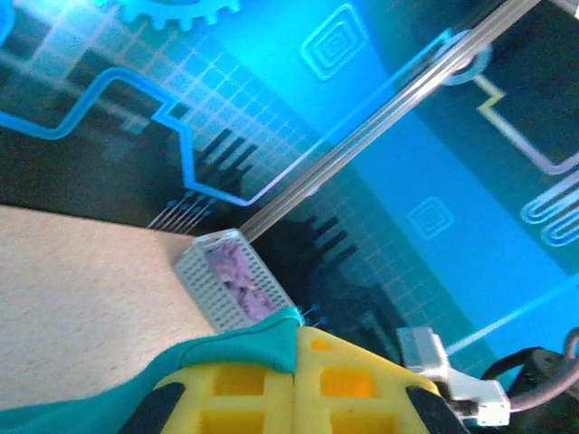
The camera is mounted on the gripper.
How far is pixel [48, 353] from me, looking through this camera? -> Estimated at 45.2 centimeters.
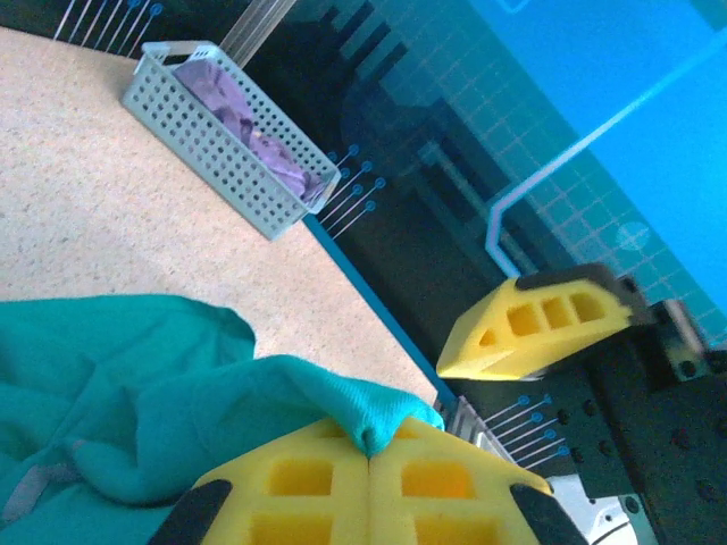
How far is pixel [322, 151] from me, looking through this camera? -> Estimated at 77.6 centimeters.
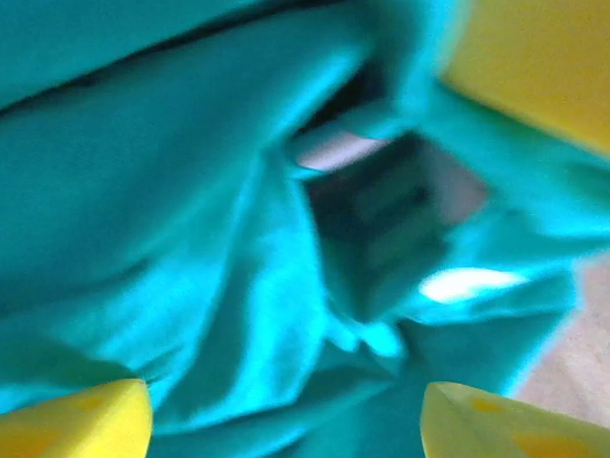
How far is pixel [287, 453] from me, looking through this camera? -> Estimated at 19.1 centimeters.
